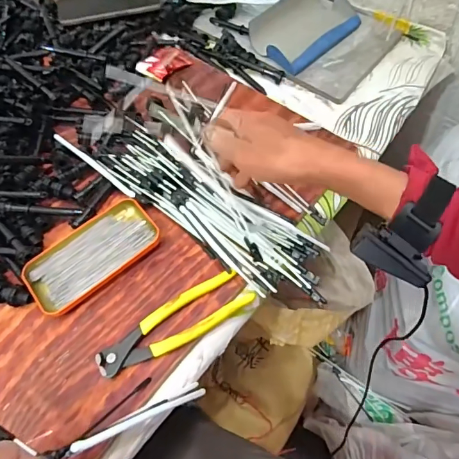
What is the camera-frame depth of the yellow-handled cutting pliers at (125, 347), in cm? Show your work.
Opposite edges: (101, 375), (228, 270)
Physical size across the view ≈ 17.3 cm
Size in pixels = √((228 - 101)² + (375 - 270)²) = 165 px
Focal length ≈ 420 px
Distance from the camera = focal length × physical size / size in pixels = 420 × 17.3 / 165 = 44.0 cm
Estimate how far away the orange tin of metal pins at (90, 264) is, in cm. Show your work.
Opposite edges: (32, 297), (147, 213)
Physical size across the view ≈ 16.3 cm
Size in pixels = √((147 - 32)² + (297 - 213)²) = 142 px
Distance from the camera = focal length × physical size / size in pixels = 420 × 16.3 / 142 = 48.2 cm
